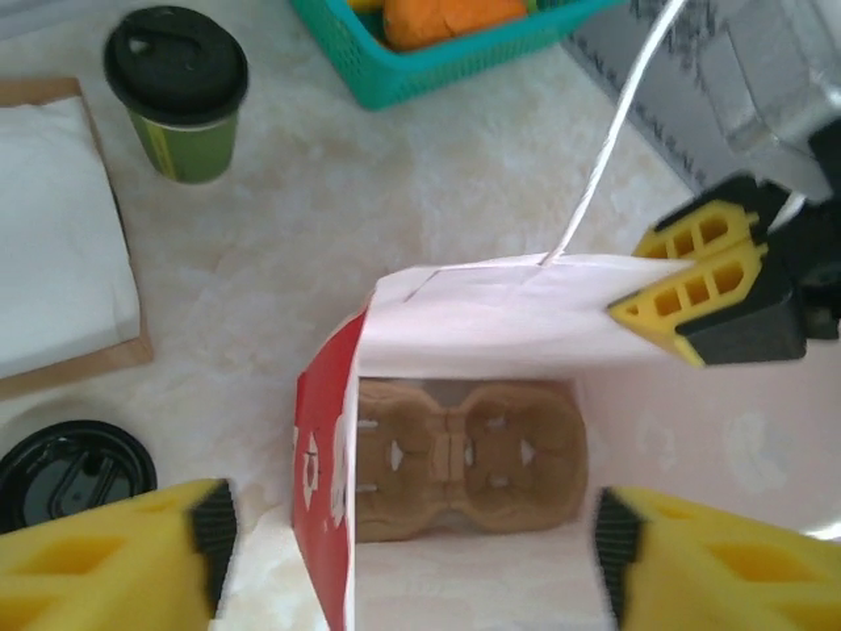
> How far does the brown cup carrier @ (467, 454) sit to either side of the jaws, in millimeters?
Something like 39 mm to the right.
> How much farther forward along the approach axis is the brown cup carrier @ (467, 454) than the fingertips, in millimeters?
Looks like 233 mm.
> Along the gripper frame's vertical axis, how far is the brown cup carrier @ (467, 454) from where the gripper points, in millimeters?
Go 187 mm down.
